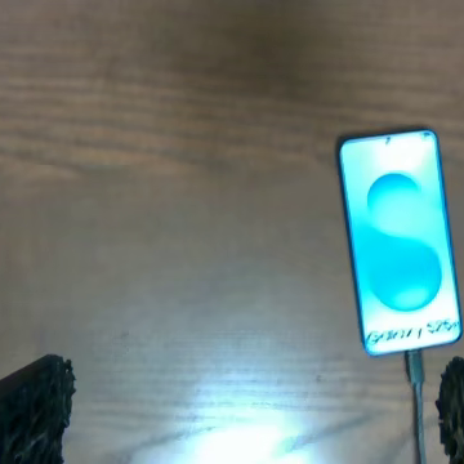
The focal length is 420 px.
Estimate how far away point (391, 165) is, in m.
0.30
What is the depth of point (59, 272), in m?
0.29
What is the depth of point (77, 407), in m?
0.29
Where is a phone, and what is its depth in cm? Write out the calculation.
Pixel: (389, 165)
Endpoints: (385, 132), (414, 348)
Size in pixels = sqrt((414 - 385)^2 + (348 - 132)^2) = 218 px
Actual size: about 15.8 cm
Distance from the camera = focal length * actual size / size in pixels = 420 * 15.8 / 218 = 30.4 cm
